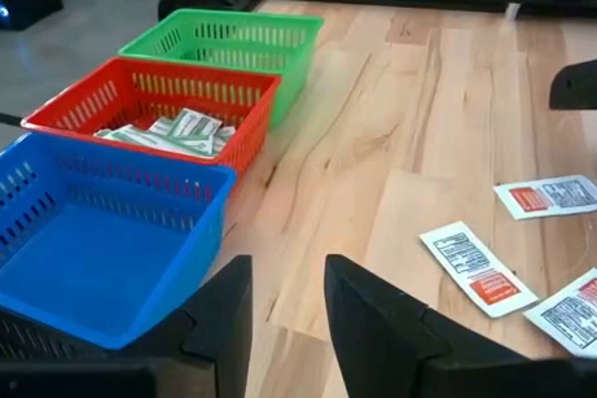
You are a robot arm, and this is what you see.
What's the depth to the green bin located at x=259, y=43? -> about 40.8 centimetres
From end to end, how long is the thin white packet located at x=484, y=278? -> about 6.1 centimetres
